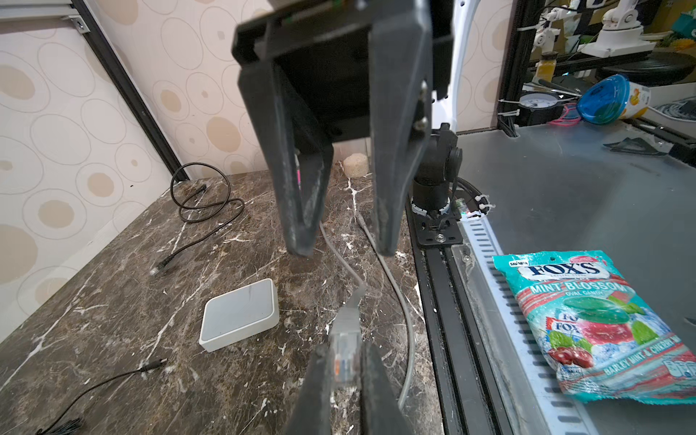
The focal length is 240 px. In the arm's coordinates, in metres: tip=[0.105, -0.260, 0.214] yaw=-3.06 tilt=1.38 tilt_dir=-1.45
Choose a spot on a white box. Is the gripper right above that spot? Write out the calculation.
White box: at (240, 316)
Where the gripper would land: (342, 358)
Offset right in the image ≈ -0.180 m
Offset up in the image ≈ 0.150 m
Image right, in the arm's axes = (cos(yaw), sin(yaw)) = (cos(-3.06), sin(-3.06)) = (-0.997, -0.082)
Image up, in the arm's axes = (-sin(yaw), cos(yaw)) = (0.082, -0.997)
Move = offset right · image right + offset up · image up = -0.180 · (-0.997, -0.082) + 0.150 · (0.082, -0.997) = (0.192, -0.135) m
New position = tip + move = (0.105, -0.260) + (0.192, -0.135) = (0.297, -0.395) m
Distance to move = √(0.192² + (-0.135)²) = 0.235 m
Lined up (within 0.02 m)? 0.235 ≥ 0.02, so no
